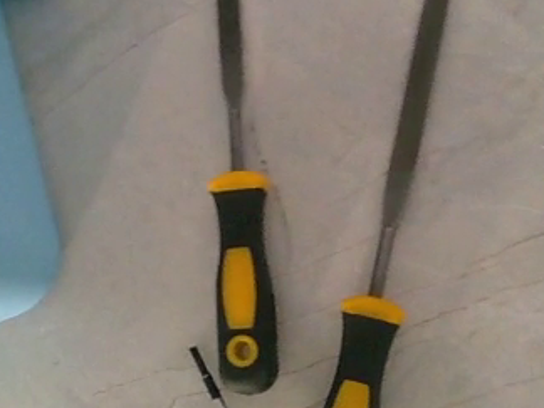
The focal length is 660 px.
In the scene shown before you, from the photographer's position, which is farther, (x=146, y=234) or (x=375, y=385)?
(x=146, y=234)

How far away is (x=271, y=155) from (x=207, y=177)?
0.021m

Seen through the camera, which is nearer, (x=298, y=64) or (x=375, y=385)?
(x=375, y=385)

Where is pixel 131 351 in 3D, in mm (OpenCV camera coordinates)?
(-42, 44, 195)

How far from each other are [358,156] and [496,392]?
7.3 cm

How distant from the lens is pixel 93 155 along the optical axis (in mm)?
209

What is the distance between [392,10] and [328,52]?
2.2 cm

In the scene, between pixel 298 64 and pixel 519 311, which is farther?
pixel 298 64

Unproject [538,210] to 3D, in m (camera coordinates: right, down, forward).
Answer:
(0.071, 0.002, 0.182)

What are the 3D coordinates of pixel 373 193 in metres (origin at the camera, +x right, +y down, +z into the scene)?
(0.029, -0.003, 0.190)

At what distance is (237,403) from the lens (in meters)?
0.187

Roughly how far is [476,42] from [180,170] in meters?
0.094

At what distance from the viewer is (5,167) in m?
0.184

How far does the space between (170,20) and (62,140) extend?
5.2 centimetres

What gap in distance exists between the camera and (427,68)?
0.194 meters

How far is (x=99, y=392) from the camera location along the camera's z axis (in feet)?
0.638

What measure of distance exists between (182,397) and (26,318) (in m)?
0.057

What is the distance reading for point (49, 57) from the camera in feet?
0.717

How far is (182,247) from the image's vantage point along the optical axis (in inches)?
7.80

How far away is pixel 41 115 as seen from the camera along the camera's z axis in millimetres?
215

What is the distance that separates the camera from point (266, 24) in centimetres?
20.7
